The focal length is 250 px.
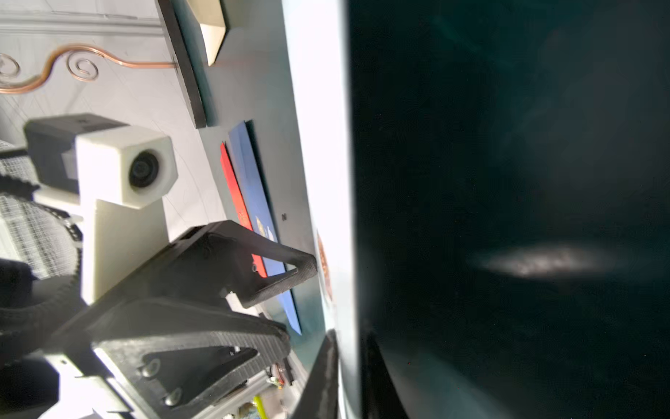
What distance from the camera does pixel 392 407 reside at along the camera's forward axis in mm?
62

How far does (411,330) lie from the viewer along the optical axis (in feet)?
0.315

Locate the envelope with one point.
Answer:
(320, 143)

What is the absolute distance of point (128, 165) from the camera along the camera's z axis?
0.114 meters

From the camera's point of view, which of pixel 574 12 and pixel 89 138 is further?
pixel 89 138

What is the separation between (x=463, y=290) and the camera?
0.071 meters

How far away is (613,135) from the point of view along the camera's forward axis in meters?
0.038

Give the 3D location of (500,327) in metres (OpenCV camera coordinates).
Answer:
(0.045, 0.029, 0.065)

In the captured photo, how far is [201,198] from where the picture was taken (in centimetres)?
72.8

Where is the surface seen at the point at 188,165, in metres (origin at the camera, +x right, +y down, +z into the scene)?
(-0.414, -0.117, 0.709)

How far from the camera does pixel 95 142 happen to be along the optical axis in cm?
10.9

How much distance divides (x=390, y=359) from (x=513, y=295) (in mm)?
74

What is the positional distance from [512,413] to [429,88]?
8.8 centimetres

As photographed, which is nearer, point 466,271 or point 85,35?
point 466,271

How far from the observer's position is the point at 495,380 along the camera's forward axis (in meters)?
0.071

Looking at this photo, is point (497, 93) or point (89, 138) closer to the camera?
point (497, 93)

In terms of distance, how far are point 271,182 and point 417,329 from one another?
161mm

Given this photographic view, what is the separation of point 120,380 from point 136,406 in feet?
0.058
